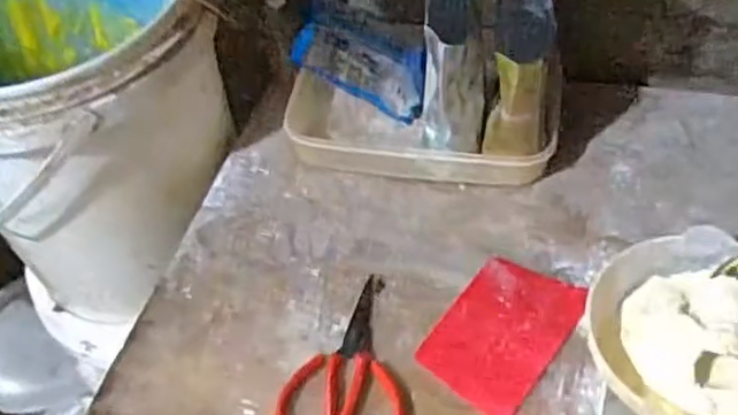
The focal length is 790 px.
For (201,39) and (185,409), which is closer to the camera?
(185,409)

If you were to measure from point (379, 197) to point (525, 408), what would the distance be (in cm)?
26.5

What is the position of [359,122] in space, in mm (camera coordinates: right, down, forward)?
(-10, -92, 859)

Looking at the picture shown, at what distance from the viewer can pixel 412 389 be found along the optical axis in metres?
0.631

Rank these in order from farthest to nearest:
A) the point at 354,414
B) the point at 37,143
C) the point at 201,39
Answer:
the point at 201,39, the point at 37,143, the point at 354,414

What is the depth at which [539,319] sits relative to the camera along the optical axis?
2.188 ft

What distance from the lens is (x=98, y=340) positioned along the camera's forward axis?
0.951 meters

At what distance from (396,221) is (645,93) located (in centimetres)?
31.3

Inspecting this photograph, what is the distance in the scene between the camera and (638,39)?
2.675 feet

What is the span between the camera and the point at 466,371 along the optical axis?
0.638 meters

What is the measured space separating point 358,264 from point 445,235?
8.7cm

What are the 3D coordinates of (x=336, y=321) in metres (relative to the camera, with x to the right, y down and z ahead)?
(-0.028, 0.099, 0.685)

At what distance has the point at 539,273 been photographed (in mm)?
703

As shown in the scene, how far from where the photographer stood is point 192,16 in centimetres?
75.2

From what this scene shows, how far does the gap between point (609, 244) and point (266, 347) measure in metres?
0.327

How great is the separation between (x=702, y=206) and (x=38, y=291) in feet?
2.457

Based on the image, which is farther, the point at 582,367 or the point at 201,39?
the point at 201,39

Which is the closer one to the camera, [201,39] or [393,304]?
[393,304]

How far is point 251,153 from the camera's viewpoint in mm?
838

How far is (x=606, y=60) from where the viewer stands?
2.736 feet

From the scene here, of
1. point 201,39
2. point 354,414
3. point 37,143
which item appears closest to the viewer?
point 354,414

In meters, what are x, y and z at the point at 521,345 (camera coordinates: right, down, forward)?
(0.128, 0.116, 0.650)

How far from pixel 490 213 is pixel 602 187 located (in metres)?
0.115
